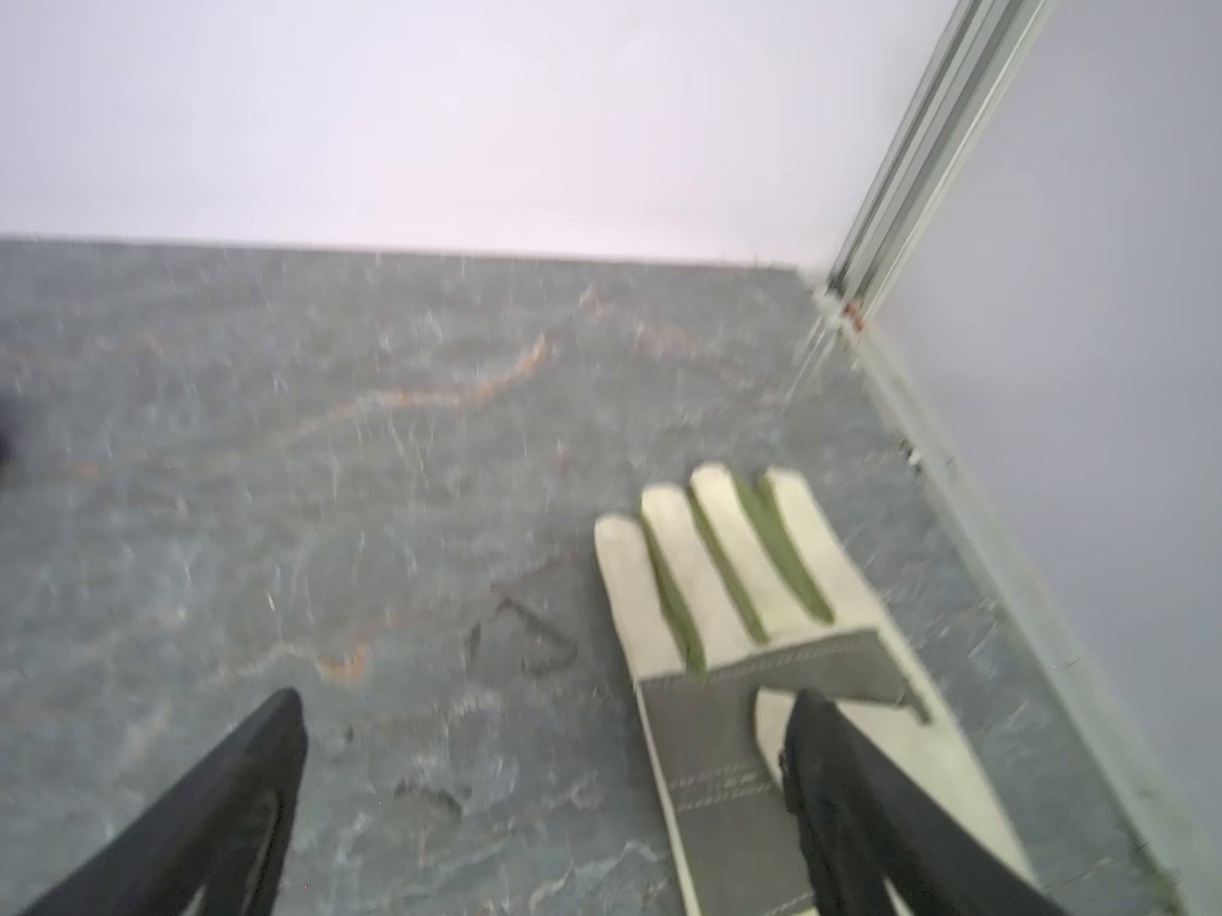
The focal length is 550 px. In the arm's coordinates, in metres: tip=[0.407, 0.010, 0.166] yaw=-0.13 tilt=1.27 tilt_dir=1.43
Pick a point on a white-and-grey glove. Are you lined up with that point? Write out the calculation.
White-and-grey glove: at (729, 582)
Where the gripper would land if lowered vertically: (521, 885)
Offset right in the picture ≈ 0.098 m
Offset up in the picture ≈ 0.109 m
Picture right, in the arm's axes = (cos(yaw), sin(yaw)) = (cos(-0.13), sin(-0.13)) = (0.992, -0.130)
Picture up, in the arm's axes = (-sin(yaw), cos(yaw)) = (0.130, 0.992)
Move = offset right * picture right + offset up * picture up = 0.098 * (0.992, -0.130) + 0.109 * (0.130, 0.992) = (0.111, 0.095) m
Target = tip + move = (0.407, 0.010) + (0.111, 0.095) = (0.518, 0.105) m
Distance to move = sqrt(0.111^2 + 0.095^2) = 0.146 m
Lined up (within 0.02 m)? 0.146 >= 0.02, so no
